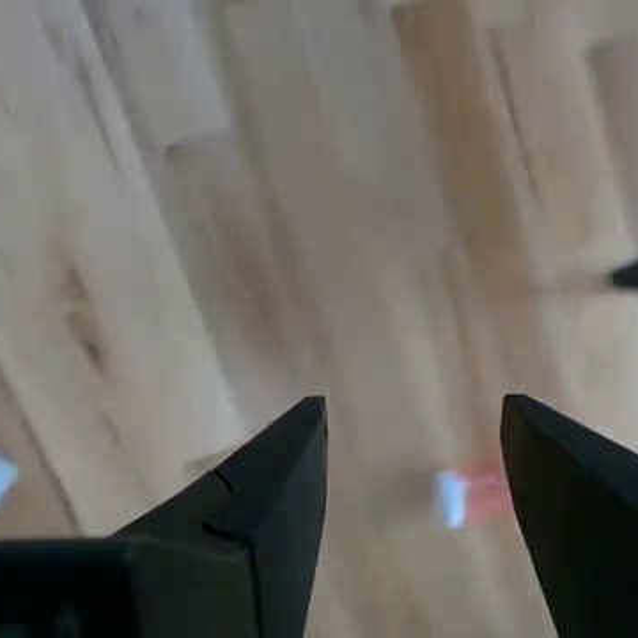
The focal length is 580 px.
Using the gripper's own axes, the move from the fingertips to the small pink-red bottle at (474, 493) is 4.5 cm to the right, 13.9 cm down and 15.9 cm forward.
